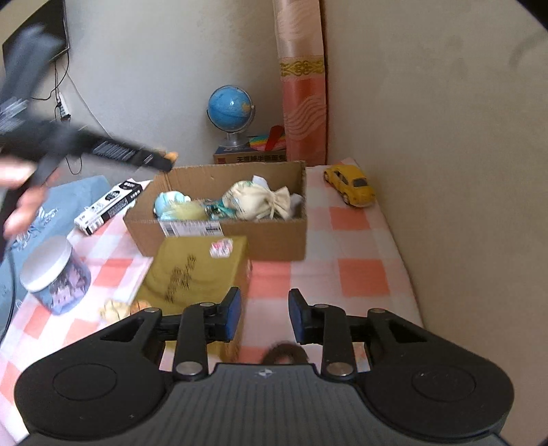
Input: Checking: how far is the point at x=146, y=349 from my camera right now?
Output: 6.4 centimetres or so.
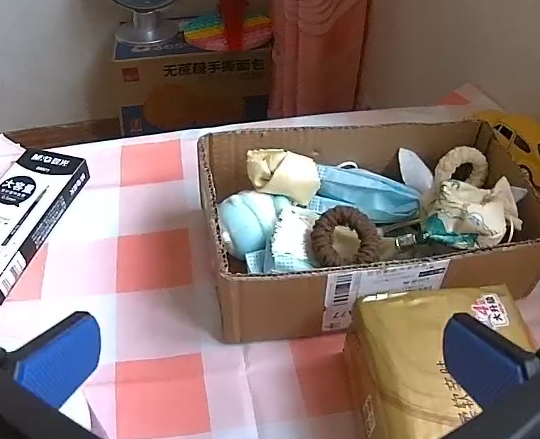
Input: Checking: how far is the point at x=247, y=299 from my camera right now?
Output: 30.0 centimetres or so.
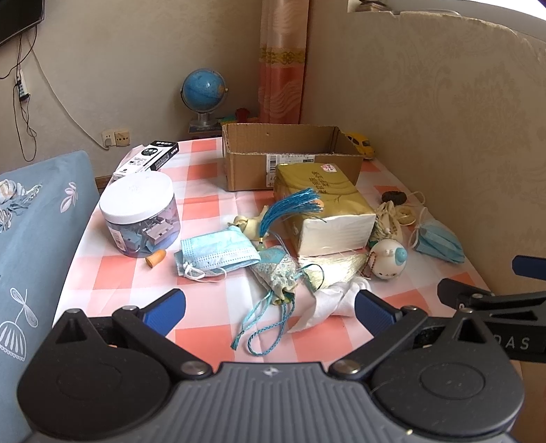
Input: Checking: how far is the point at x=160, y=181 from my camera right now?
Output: 31.7 centimetres or so.
